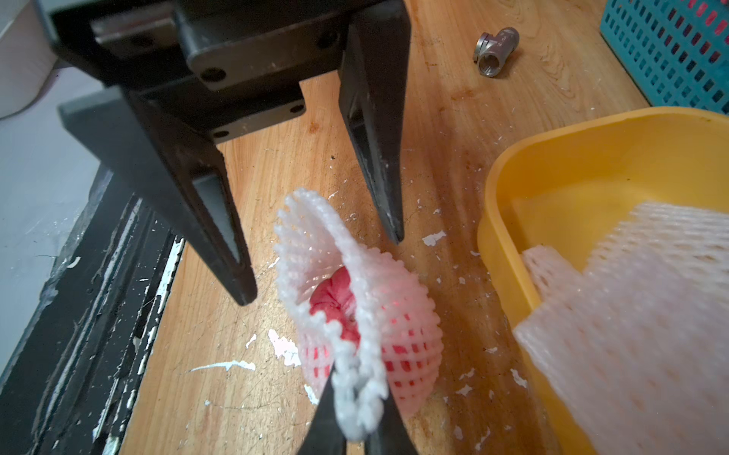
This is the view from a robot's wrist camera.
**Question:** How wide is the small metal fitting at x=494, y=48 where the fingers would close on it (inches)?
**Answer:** That'd be about 1.6in.

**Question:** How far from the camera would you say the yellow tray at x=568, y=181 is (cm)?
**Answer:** 21.8cm, roughly.

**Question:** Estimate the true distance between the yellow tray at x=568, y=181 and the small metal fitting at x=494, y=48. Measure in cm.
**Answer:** Roughly 18.6cm.

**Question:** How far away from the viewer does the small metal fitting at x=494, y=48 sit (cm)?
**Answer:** Maybe 30.7cm.

